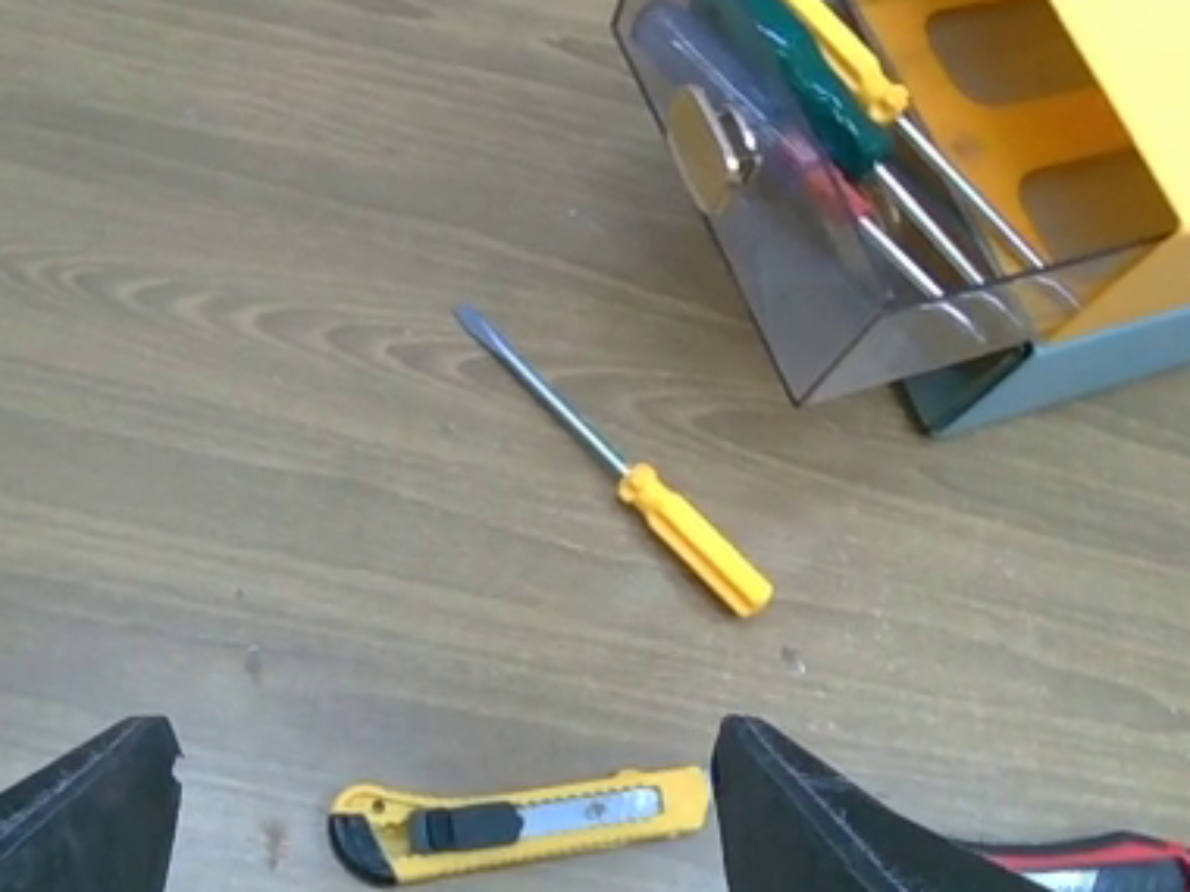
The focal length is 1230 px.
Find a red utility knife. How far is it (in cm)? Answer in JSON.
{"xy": [1132, 877], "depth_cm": 42.9}
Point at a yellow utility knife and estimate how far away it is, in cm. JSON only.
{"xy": [396, 837], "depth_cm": 39.3}
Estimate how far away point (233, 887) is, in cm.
38.7
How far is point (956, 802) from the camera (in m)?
0.444
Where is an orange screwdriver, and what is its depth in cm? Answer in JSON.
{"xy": [665, 511], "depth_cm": 44.4}
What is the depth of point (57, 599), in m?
0.406
